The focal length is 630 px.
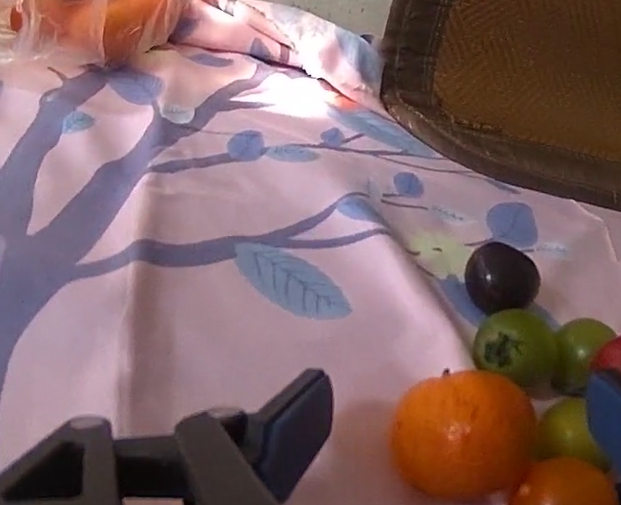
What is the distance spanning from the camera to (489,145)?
347mm

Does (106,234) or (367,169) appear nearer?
(106,234)

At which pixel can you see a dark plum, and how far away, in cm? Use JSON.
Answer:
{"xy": [501, 276], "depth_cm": 22.4}

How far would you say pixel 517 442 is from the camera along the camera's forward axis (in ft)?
0.49

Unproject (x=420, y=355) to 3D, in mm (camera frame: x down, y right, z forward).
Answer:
(34, 35, 201)

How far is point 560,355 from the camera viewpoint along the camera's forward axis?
0.20 m

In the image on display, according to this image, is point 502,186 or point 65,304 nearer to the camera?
point 65,304

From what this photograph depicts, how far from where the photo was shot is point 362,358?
0.644ft

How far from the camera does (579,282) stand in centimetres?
27.0

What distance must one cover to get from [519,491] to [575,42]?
1.064ft

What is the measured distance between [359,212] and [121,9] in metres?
0.17

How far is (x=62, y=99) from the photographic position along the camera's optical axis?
0.25 m

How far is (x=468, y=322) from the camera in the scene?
0.740ft

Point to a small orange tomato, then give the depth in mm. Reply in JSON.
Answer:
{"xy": [564, 501], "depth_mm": 143}

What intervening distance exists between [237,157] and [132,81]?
7.2 cm

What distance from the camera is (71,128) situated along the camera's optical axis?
0.784ft

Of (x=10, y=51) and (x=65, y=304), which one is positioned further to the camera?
(x=10, y=51)

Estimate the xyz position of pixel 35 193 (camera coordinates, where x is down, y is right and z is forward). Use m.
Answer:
(-0.019, -0.099, 0.205)

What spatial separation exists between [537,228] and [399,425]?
177 millimetres
